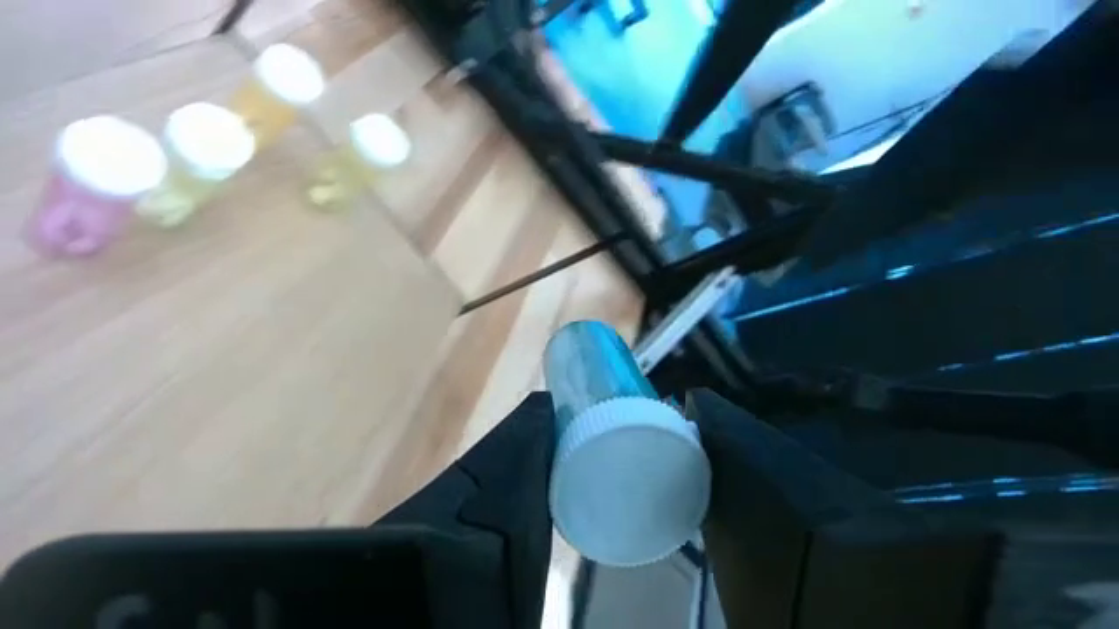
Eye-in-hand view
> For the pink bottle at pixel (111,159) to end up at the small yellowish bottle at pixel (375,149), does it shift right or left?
Right
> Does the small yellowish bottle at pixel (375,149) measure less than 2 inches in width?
Yep
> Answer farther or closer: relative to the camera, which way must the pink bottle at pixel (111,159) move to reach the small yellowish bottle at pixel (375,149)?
Farther
